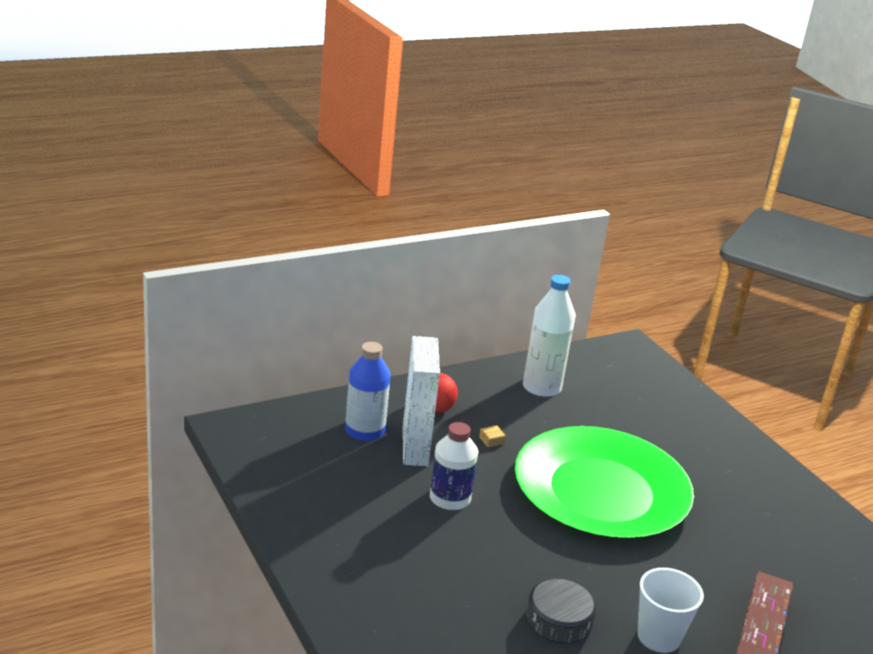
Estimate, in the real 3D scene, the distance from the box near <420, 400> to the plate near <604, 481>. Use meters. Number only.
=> 0.31
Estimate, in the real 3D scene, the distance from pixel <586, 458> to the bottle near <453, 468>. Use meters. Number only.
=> 0.27
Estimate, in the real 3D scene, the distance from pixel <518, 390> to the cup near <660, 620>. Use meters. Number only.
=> 0.60
